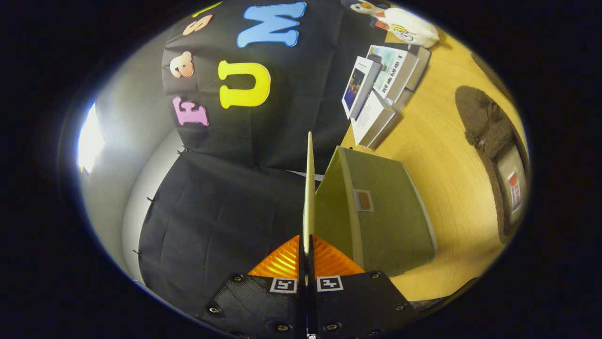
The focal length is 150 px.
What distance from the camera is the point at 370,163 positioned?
276mm

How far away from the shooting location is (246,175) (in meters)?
1.02

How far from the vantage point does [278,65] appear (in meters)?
0.53

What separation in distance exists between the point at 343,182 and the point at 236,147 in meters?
0.89

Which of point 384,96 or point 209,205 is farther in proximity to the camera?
point 209,205

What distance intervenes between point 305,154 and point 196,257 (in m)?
1.02

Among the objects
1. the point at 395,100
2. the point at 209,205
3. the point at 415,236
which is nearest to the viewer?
the point at 415,236

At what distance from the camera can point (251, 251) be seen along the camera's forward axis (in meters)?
0.72

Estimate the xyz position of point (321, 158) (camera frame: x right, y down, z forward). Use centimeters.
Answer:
(10.5, -12.8, 102.6)

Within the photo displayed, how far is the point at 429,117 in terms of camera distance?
0.22 metres

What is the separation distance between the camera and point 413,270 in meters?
0.19

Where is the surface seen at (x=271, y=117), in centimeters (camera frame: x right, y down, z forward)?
(-19.2, -37.2, 79.5)

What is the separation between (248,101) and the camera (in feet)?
2.34

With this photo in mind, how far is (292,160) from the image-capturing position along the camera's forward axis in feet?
3.49

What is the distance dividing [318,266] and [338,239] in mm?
303

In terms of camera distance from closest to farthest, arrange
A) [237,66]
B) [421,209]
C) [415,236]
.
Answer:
1. [415,236]
2. [421,209]
3. [237,66]

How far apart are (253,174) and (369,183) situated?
925 millimetres

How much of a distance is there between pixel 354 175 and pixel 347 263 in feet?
0.59

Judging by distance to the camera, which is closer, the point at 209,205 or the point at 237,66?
the point at 237,66

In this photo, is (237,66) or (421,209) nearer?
(421,209)

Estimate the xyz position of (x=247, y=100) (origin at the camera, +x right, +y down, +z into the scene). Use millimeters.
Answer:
(-320, -466, 709)

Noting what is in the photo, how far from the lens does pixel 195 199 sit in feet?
2.67

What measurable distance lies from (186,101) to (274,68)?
0.68 m
